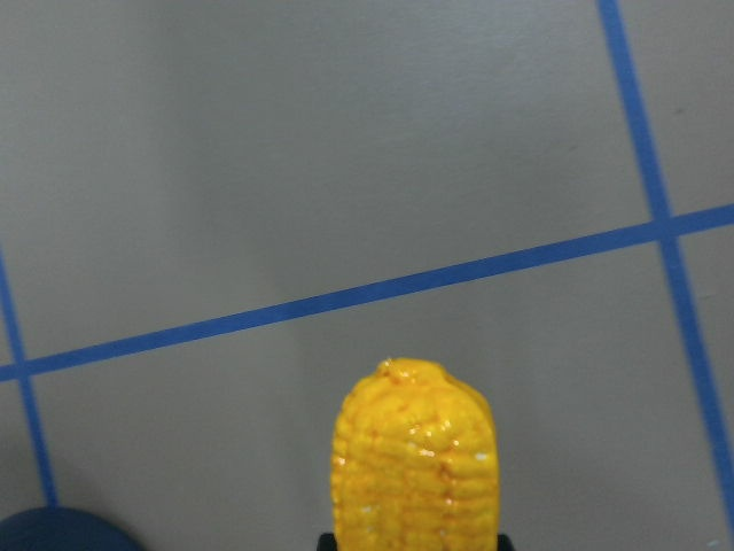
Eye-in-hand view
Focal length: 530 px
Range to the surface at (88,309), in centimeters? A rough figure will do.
I'd say 35 cm.
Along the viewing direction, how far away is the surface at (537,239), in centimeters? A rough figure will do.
About 29 cm from the camera.
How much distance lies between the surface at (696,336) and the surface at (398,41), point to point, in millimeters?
~230 mm
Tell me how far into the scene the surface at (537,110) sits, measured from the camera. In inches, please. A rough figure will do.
The depth is 11 in.
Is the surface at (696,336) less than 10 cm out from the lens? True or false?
false
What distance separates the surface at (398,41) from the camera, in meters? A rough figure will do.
Looks like 0.30 m.
